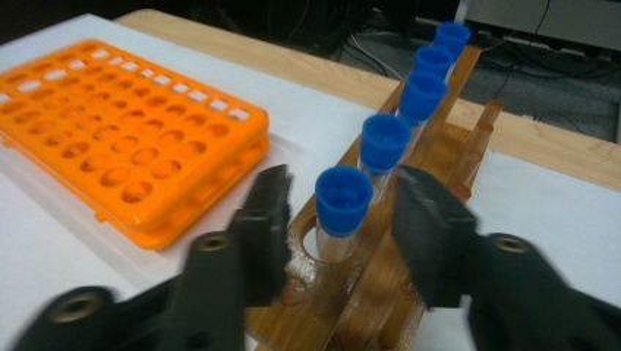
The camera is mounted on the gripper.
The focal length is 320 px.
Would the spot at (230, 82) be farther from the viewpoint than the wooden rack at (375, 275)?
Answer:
yep
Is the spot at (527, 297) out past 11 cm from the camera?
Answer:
nope
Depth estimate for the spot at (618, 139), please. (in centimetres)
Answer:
about 119.3 cm
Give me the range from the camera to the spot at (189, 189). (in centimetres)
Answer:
about 19.8 cm
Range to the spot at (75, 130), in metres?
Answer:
about 0.228 m
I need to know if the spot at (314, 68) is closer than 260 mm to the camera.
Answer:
nope
